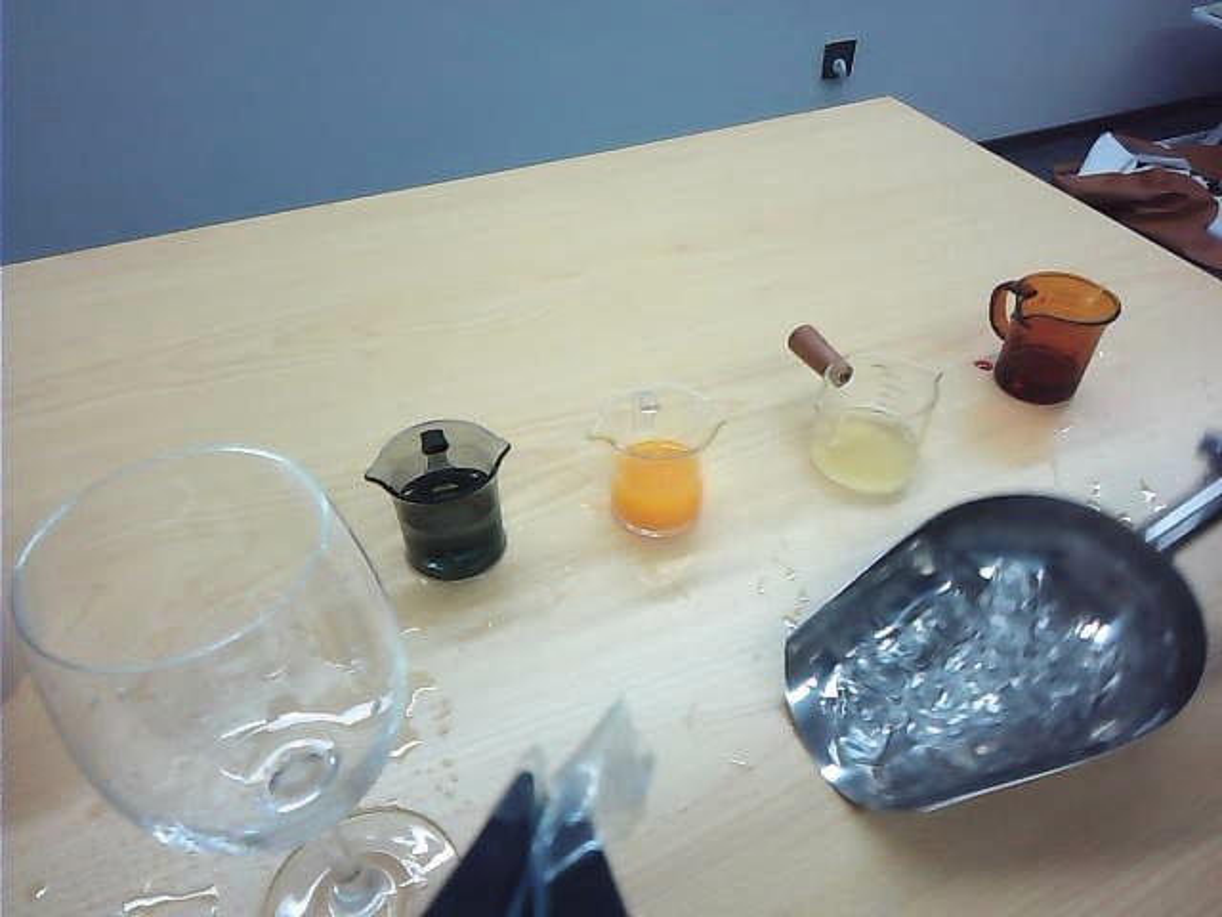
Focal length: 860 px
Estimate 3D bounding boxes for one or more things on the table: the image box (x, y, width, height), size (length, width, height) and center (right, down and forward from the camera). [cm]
1. black glass cup: [365, 420, 145, 161], [5.8, 5.8, 5.8], [-8.1, 2.4, 43.4] cm
2. glass cup with orange liquid: [590, 386, 136, 151], [6.2, 5.6, 5.5], [2.4, 0.5, 45.6] cm

